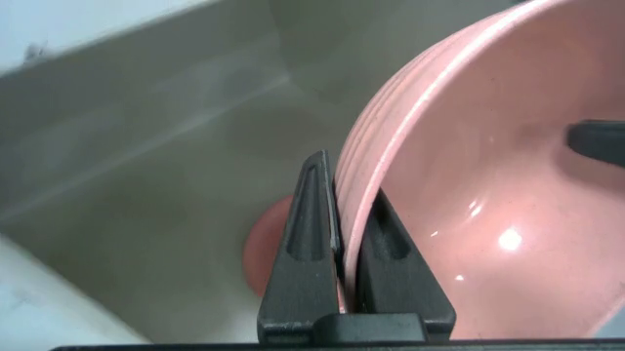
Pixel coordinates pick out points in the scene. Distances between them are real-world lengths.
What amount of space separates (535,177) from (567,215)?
2.2cm

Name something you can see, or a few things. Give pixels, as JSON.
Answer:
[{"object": "small red round dish", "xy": [269, 253]}]

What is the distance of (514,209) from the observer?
15.6cm

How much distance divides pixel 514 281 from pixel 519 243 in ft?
0.06

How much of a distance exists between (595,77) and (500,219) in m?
0.07

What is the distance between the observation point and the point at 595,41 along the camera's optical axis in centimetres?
10.6

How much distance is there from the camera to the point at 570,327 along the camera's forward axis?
0.14m

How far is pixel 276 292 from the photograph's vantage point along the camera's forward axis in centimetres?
6.8

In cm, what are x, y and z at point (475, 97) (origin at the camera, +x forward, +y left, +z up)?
(13.2, -6.9, 3.5)

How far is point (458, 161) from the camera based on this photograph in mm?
150

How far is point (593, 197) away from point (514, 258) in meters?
0.04

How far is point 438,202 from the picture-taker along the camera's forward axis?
0.510 ft

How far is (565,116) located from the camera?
0.13 m

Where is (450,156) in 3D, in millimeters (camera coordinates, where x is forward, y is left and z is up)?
(148, -65, 11)

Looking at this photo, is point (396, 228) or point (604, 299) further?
point (604, 299)

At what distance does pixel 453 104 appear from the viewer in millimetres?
133

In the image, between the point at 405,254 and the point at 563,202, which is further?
the point at 563,202

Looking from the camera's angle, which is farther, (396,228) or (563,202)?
(563,202)
